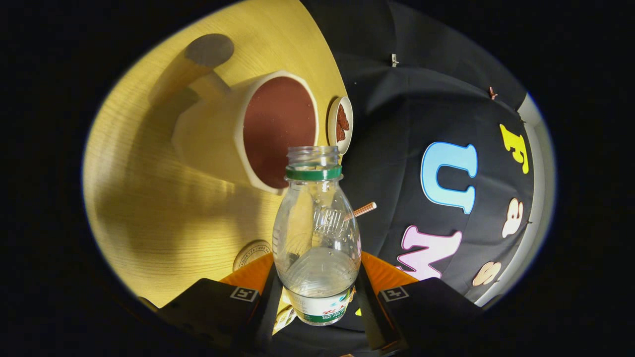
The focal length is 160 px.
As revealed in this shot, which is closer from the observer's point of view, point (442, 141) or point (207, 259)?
point (207, 259)

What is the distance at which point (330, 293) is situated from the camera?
3.45 inches

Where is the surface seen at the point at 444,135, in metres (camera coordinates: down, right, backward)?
(-0.246, 0.528, -0.524)

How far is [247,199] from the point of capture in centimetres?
22.2

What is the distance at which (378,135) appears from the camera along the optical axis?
633 mm

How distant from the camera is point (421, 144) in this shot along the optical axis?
1.835ft

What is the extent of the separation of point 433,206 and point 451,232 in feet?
0.516

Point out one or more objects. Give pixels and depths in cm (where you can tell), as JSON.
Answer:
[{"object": "tabletop", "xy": [149, 198]}, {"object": "bottle", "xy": [317, 238], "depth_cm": 8.7}]

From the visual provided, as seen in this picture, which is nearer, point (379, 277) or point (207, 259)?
point (379, 277)

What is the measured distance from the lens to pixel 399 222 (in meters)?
0.543

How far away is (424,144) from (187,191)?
734mm

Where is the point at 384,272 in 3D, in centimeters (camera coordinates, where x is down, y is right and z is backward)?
(7.0, 4.3, -9.2)

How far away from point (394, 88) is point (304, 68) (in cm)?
62.1

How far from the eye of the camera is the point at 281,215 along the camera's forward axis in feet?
0.307

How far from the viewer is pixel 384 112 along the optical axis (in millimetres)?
645

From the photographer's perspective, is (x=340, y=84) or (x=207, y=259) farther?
(x=340, y=84)

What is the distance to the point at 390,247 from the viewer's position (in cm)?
53.7

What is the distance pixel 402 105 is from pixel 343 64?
1.392 ft
